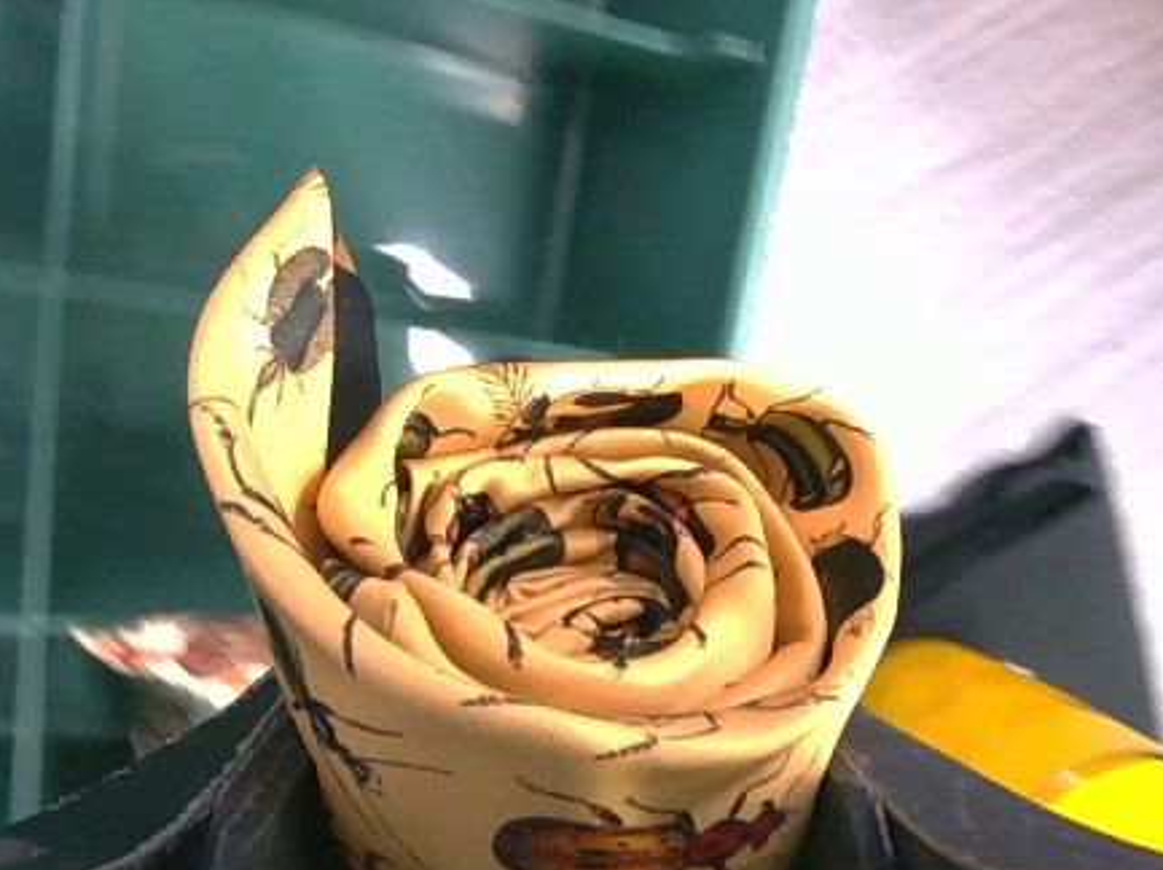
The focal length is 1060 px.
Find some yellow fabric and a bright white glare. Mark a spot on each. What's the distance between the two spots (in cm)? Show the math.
Yellow fabric: at (578, 608), depth ~ 10.6 cm
Bright white glare: at (428, 272), depth ~ 25.7 cm
Gap in the image plane ~ 7.8 cm
Depth gap = 25.7 - 10.6 = 15.1 cm
Distance = sqrt(gap in the image plane**2 + depth gap**2) = sqrt(7.8**2 + 15.1**2) = 17.0 cm
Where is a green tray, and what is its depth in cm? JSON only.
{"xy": [22, 95], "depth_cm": 21.9}
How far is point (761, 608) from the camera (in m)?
0.096
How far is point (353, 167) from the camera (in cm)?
24.5
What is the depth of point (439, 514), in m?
0.101
